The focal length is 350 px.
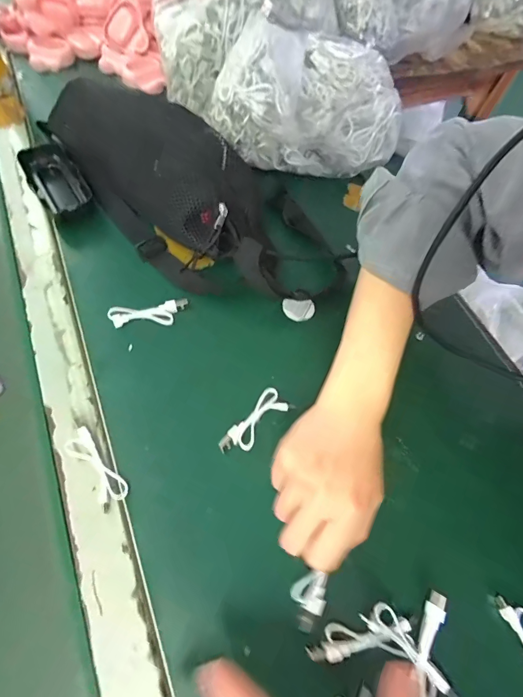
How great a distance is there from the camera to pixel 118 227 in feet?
1.334

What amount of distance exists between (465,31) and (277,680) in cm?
107.3

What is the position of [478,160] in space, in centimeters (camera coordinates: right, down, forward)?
(15.9, -13.8, 26.0)

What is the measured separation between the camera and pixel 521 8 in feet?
2.174

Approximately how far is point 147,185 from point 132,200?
0.025m

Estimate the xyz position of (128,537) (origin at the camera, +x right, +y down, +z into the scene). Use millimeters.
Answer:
(-103, 146, 274)

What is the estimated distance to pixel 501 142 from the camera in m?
0.250

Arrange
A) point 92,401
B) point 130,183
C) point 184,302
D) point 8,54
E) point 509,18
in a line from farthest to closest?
point 509,18 → point 8,54 → point 130,183 → point 184,302 → point 92,401

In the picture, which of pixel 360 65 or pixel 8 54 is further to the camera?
pixel 8 54

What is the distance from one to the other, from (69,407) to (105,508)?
0.092 metres

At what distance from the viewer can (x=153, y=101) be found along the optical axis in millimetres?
365

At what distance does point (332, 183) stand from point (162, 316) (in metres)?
0.292

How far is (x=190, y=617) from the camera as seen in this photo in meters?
0.257

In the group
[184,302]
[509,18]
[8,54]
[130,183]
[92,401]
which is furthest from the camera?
[509,18]

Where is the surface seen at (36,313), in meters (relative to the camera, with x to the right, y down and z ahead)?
(-0.218, -0.034, 0.345)

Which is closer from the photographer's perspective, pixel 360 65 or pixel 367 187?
pixel 367 187

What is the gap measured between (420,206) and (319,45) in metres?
0.302

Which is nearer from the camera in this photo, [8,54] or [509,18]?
[8,54]

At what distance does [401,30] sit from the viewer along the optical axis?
1.936ft

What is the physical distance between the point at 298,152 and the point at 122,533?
0.436m

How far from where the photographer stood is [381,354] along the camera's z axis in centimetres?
29.3

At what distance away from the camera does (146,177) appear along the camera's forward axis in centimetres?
38.8

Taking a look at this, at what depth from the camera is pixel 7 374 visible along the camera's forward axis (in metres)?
0.337
